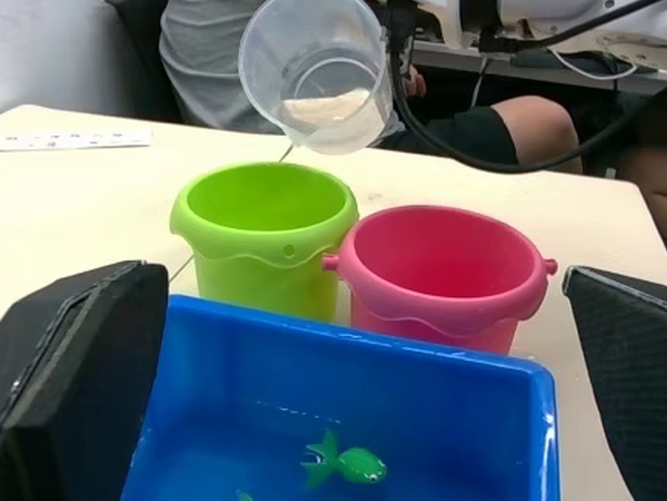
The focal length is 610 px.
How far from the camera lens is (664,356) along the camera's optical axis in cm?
7.0

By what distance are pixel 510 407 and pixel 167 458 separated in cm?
16.6

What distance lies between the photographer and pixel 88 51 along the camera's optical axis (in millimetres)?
925

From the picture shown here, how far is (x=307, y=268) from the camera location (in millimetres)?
352

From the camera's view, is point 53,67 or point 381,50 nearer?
point 381,50

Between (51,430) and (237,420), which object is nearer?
(51,430)

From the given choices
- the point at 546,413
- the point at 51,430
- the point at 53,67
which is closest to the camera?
the point at 51,430

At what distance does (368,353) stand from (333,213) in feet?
0.44

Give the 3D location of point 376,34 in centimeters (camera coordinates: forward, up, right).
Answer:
(35.0, 12.5, 2.5)

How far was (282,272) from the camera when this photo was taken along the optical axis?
0.35 m

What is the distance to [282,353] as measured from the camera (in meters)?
0.29

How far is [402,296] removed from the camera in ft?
0.97

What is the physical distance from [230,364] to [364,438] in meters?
0.07

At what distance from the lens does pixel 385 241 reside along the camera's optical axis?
1.213 feet

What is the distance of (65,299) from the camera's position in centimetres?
7.4

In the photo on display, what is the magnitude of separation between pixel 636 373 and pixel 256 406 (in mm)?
253

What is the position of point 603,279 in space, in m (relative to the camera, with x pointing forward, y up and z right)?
(0.088, -0.004, 0.039)
